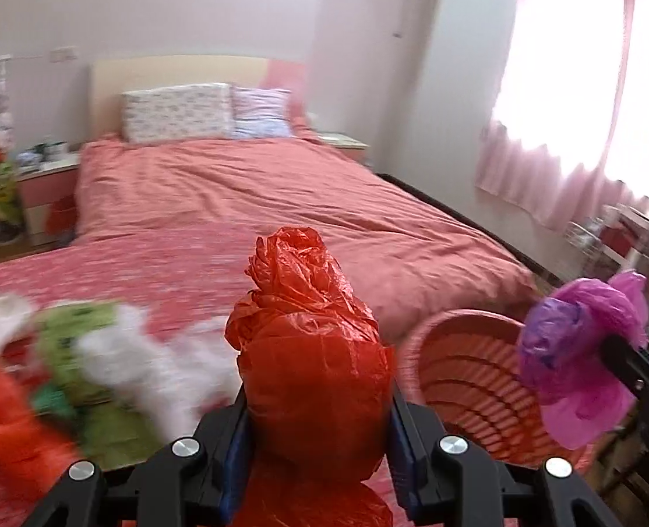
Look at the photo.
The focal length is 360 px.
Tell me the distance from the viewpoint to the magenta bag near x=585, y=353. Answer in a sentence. By my estimate, the magenta bag near x=585, y=353 is 0.15 m from the camera.
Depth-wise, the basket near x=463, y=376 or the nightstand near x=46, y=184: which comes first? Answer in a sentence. Of the basket near x=463, y=376 and the nightstand near x=46, y=184, the one in front from the camera's view is the basket.
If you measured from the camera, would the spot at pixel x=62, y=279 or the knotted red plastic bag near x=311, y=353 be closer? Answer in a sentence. Between the spot at pixel x=62, y=279 and the knotted red plastic bag near x=311, y=353, the one closer to the camera is the knotted red plastic bag near x=311, y=353.
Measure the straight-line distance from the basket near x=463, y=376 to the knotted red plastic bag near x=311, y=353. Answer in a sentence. The estimated distance from the knotted red plastic bag near x=311, y=353 to the basket near x=463, y=376 is 0.49 m.
